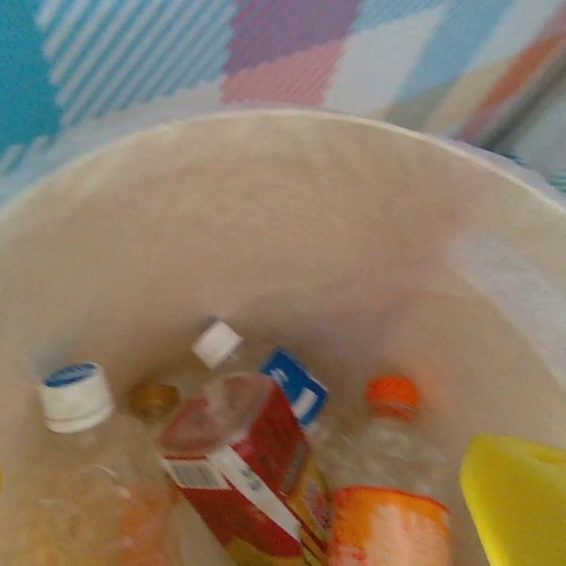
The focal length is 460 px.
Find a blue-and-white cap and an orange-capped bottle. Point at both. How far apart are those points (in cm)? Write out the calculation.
Blue-and-white cap: at (76, 395), depth ≈ 20.7 cm
Orange-capped bottle: at (392, 472), depth ≈ 24.7 cm
Difference across the image ≈ 16.5 cm
Depth difference = 24.7 − 20.7 = 4.0 cm
Total distance = √(difference across the image² + depth difference²) = √(16.5² + 4.0²) = 17.0 cm
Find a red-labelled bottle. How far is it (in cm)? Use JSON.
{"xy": [238, 454], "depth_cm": 22.0}
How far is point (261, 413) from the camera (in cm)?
23.3
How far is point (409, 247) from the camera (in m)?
0.22
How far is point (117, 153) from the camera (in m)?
0.15
